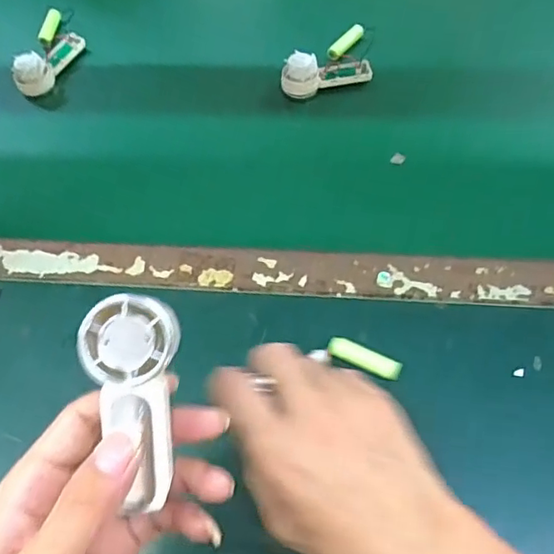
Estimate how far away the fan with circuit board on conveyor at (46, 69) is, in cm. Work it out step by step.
Endpoints: (12, 78), (86, 44)
True size: about 8.8 cm
Size in the image = sqrt((86 - 12)^2 + (78 - 44)^2) = 81 px
Focal length: about 570 px
Depth = focal length * true size / size in the image = 570 * 8.8 / 81 = 61.9 cm
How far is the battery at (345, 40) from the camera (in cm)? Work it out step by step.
Endpoints: (328, 57), (363, 27)
True size: about 5.0 cm
Size in the image = sqrt((363 - 328)^2 + (57 - 27)^2) = 46 px
Depth = focal length * true size / size in the image = 570 * 5.0 / 46 = 62.0 cm
